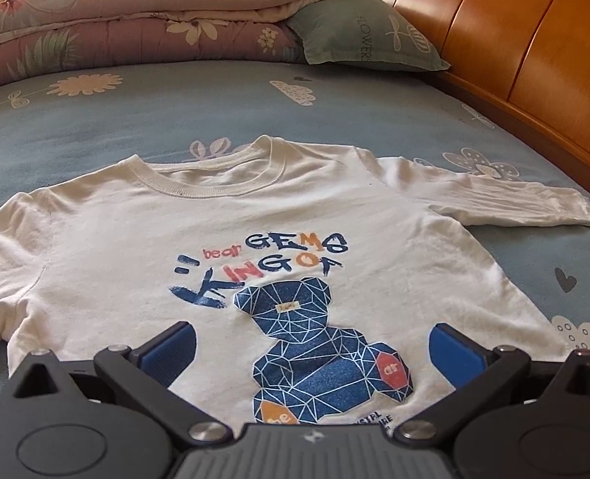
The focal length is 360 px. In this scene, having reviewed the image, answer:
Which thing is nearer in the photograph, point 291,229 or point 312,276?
point 312,276

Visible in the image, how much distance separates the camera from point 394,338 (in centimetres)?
23.8

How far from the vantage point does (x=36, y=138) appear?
37.1cm

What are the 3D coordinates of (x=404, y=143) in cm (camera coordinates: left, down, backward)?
(-17.1, -15.2, -53.2)

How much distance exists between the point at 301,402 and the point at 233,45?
2.630 feet

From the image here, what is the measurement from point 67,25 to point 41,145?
444mm

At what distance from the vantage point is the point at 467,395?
69mm

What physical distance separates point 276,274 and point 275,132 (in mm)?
259

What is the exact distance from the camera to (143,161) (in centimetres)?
34.6

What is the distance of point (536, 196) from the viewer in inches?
18.98

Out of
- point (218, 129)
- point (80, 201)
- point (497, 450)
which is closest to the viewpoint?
point (497, 450)

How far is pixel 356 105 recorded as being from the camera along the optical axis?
630mm

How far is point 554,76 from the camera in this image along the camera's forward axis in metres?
0.626

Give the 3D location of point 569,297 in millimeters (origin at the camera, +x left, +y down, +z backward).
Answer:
(-302, 65, -308)

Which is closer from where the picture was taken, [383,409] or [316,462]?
[316,462]

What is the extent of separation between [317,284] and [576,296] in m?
0.306

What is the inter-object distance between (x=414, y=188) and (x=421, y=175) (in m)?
0.046

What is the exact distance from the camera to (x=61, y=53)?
0.575 m

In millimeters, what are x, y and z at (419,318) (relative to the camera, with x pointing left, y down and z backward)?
(-94, 60, -256)

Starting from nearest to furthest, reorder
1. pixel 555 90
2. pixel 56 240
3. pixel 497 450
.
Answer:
pixel 497 450 < pixel 56 240 < pixel 555 90

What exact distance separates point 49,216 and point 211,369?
21.2cm

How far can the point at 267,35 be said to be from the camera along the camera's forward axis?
0.780 meters

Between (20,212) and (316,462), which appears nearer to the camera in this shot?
(316,462)
